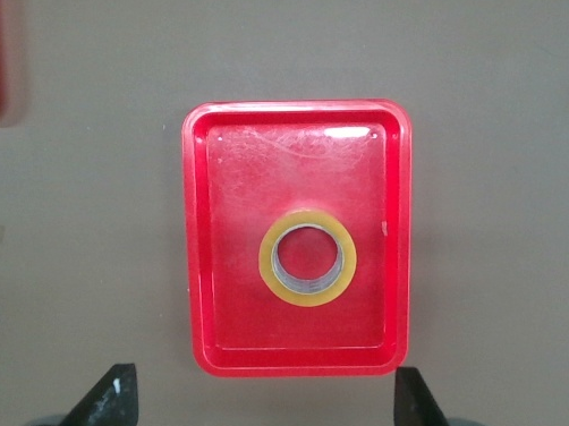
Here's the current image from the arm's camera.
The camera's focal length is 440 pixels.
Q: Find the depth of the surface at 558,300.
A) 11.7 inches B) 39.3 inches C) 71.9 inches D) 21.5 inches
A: D) 21.5 inches
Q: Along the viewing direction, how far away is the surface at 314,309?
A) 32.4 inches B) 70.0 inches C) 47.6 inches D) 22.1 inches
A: D) 22.1 inches
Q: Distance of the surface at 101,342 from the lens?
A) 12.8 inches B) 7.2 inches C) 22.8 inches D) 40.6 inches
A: C) 22.8 inches
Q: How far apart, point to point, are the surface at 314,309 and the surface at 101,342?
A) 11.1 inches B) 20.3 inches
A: A) 11.1 inches
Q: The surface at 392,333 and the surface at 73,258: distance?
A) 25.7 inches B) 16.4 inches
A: B) 16.4 inches
